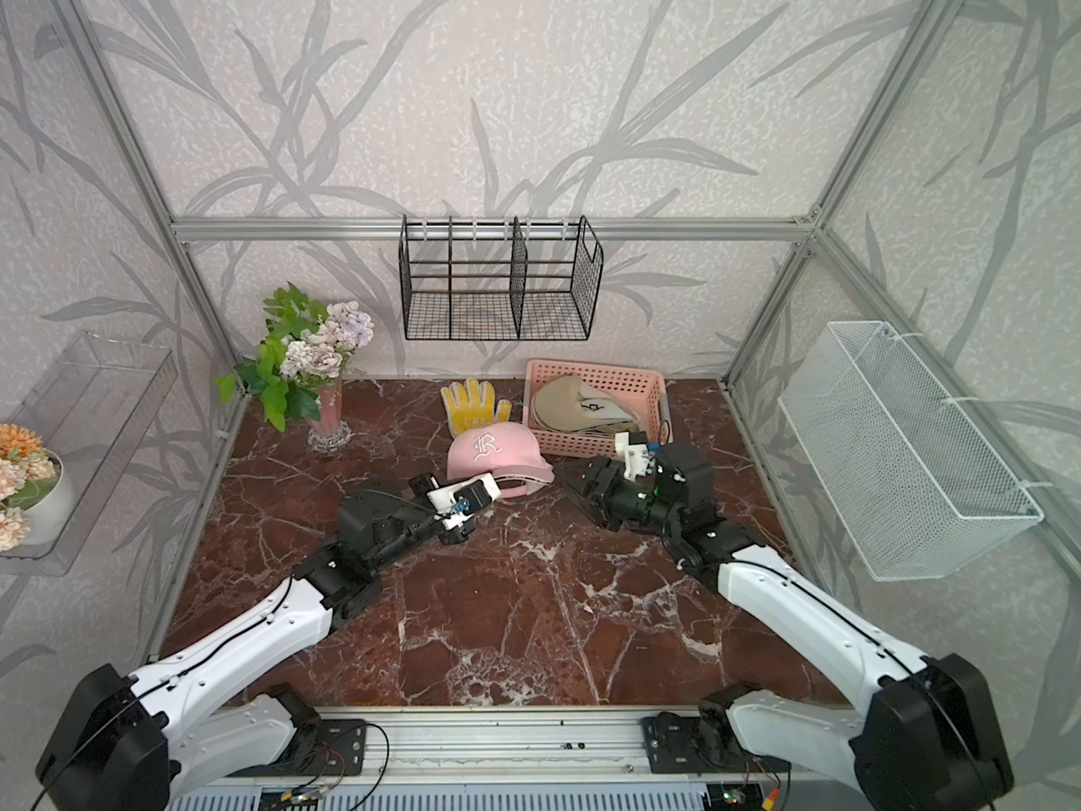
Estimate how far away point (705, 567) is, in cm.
59.8
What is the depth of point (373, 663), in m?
0.830
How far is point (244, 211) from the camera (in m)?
0.952
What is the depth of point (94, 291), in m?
0.796
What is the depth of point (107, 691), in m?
0.417
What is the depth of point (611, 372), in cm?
115.1
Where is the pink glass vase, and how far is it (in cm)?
(330, 434), 108.6 cm
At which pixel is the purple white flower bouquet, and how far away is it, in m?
(307, 345), 0.852 m
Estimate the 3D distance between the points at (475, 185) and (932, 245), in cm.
70.3
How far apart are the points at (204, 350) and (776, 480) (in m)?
1.265
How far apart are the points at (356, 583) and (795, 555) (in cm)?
83.4
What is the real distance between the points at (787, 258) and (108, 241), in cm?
122.4
